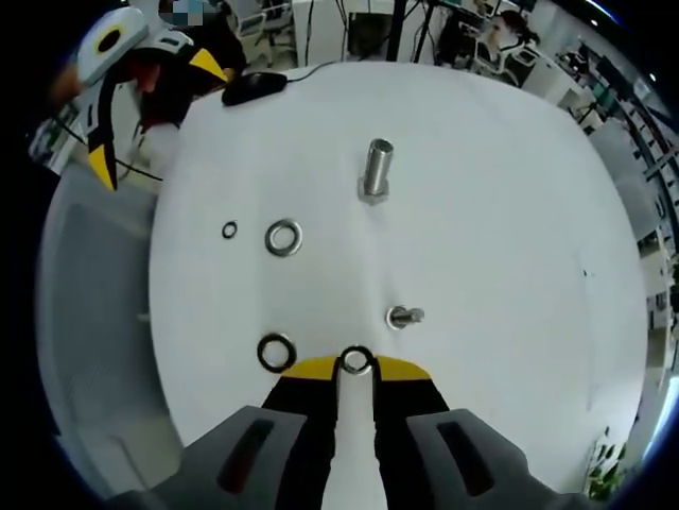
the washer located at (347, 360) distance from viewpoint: 12.6 cm
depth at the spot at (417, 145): 23.9 cm
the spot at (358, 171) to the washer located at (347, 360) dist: 18.1 cm
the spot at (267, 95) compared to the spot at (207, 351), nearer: The spot at (207, 351)
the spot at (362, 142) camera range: 23.6 cm
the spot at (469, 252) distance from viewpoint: 20.0 cm
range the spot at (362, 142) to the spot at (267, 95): 19.1 cm
